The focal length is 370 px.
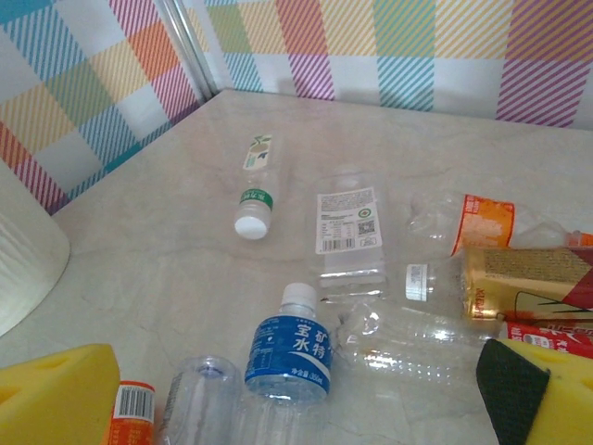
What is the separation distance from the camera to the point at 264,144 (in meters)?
0.480

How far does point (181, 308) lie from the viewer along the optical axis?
0.395 m

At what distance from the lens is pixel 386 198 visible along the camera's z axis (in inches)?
14.32

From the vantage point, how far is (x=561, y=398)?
0.065 m

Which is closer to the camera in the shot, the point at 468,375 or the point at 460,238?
the point at 468,375

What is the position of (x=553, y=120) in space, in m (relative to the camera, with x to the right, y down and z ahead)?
(0.333, -0.131, 0.459)

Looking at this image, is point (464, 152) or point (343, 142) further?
point (343, 142)

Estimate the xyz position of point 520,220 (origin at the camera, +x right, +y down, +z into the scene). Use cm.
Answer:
(19.3, -0.3, 30.6)

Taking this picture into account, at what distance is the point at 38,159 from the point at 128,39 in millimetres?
278

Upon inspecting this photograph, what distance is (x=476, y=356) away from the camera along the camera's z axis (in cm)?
28.5

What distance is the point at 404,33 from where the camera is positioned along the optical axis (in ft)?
1.638

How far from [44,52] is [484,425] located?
762 mm

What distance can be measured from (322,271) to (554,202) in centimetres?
25.7

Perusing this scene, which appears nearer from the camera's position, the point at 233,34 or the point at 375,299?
the point at 375,299

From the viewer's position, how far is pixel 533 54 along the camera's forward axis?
0.426m

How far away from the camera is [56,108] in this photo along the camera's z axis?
62.3 cm

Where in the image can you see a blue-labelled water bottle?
(290, 350)

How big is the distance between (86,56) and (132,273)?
434 millimetres
